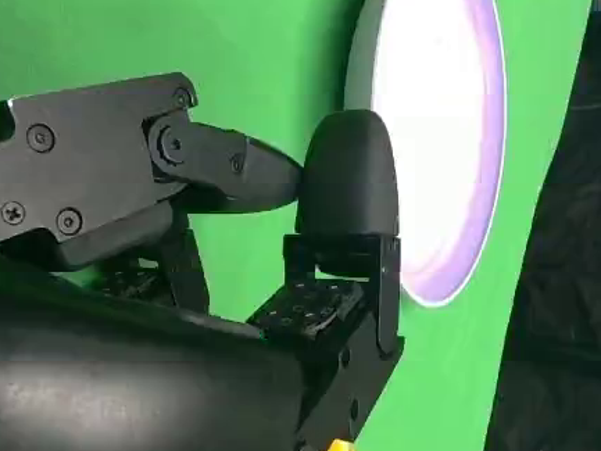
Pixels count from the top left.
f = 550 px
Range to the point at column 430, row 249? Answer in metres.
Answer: 0.358
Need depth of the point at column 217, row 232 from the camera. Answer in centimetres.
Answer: 21.9
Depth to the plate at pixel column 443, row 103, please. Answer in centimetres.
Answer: 35.0
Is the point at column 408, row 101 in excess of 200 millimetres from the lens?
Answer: yep
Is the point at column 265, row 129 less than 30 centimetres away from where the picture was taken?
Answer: yep
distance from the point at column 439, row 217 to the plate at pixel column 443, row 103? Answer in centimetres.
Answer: 7.4
